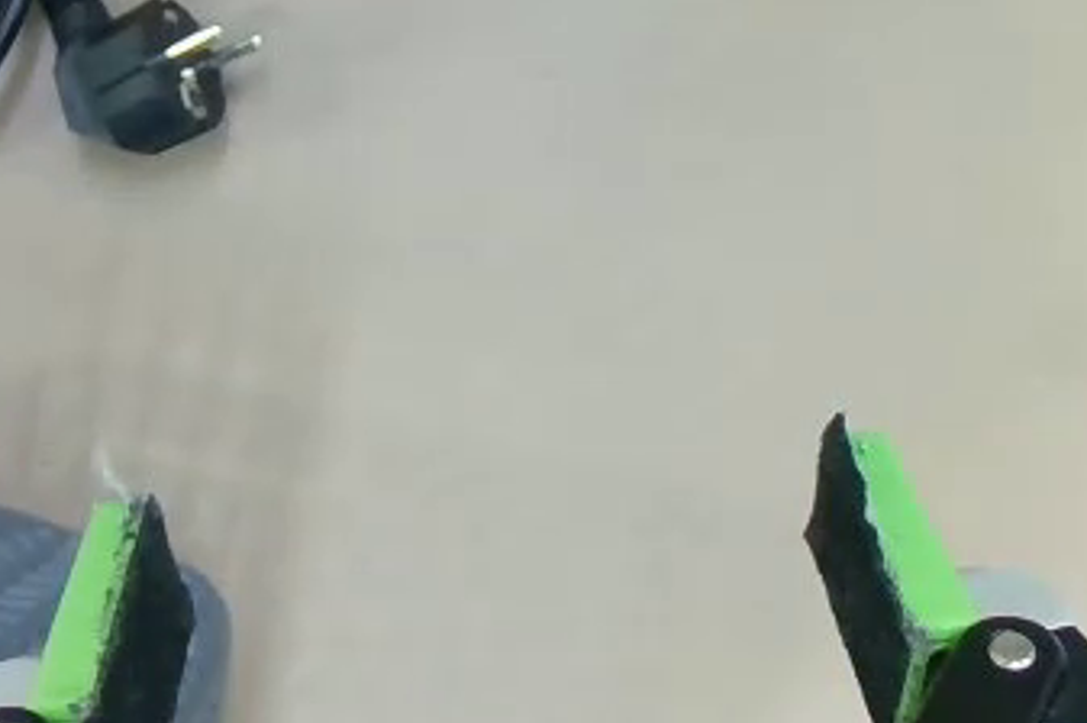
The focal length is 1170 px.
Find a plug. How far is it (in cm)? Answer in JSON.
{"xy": [140, 75], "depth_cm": 28.2}
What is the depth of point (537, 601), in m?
0.315
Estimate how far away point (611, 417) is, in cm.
31.6
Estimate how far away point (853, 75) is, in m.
0.318
